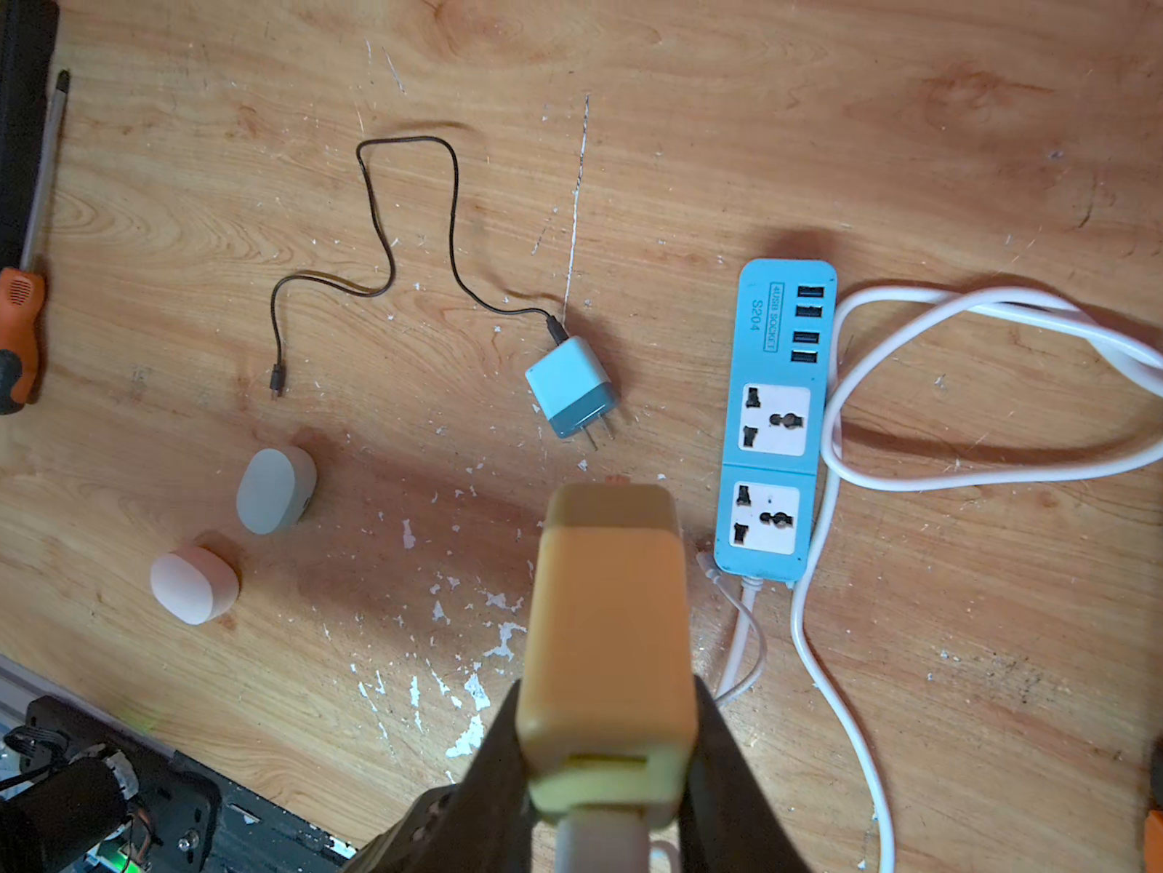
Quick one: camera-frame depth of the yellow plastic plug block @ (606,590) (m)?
0.080 meters
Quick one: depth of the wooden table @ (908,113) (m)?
0.268 meters
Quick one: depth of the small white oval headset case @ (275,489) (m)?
0.340 meters
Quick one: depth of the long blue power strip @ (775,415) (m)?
0.260 meters
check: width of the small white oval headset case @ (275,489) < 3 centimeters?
No
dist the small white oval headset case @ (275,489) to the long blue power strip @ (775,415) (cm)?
33.4 centimeters
